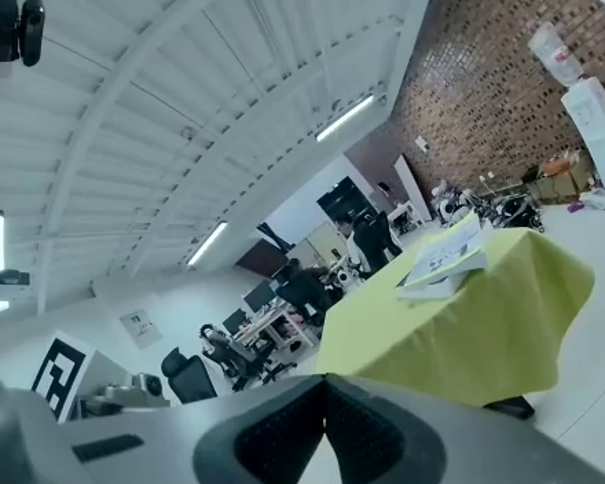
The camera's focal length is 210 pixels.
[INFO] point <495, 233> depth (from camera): 1.4 feet
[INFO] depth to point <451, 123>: 8.8 feet
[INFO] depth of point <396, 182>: 20.9 feet
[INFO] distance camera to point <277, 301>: 11.7 feet
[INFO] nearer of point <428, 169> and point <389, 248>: point <389, 248>
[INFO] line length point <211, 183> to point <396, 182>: 18.1 feet
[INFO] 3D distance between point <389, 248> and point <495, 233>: 6.3 feet
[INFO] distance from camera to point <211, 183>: 11.1 feet
